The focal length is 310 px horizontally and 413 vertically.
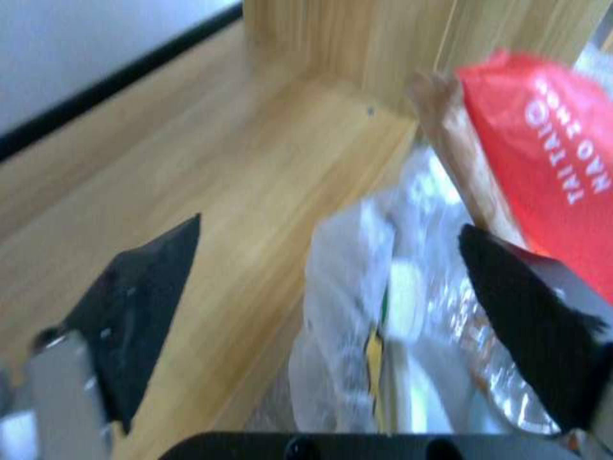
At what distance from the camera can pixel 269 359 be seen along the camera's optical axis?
29.8cm

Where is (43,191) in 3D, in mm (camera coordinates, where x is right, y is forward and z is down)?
(-307, 364, -31)

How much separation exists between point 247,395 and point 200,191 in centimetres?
19.9

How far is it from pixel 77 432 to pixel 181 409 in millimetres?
236

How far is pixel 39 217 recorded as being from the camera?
1.138 feet

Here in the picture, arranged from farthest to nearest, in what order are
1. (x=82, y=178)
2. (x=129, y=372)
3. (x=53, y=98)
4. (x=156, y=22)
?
(x=156, y=22)
(x=53, y=98)
(x=82, y=178)
(x=129, y=372)

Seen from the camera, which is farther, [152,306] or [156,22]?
[156,22]

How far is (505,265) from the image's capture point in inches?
3.83

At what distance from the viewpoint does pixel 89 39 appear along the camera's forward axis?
483 millimetres

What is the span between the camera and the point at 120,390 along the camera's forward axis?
74 mm

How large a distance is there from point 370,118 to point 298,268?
25.6 cm

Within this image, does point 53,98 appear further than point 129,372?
Yes

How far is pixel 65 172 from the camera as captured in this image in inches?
15.03

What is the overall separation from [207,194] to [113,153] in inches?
5.41

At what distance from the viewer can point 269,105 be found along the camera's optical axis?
19.23 inches

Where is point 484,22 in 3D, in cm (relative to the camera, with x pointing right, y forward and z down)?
(27.9, 47.7, -23.8)

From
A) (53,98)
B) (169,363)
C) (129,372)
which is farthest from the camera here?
(53,98)

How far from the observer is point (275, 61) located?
0.555 metres

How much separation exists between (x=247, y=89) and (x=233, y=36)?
0.133 meters

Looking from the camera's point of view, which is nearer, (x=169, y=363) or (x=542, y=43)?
(x=169, y=363)

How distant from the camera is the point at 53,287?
311 millimetres

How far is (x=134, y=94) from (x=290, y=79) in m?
0.243

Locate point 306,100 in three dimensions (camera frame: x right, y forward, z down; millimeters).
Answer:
(4, 505, -154)
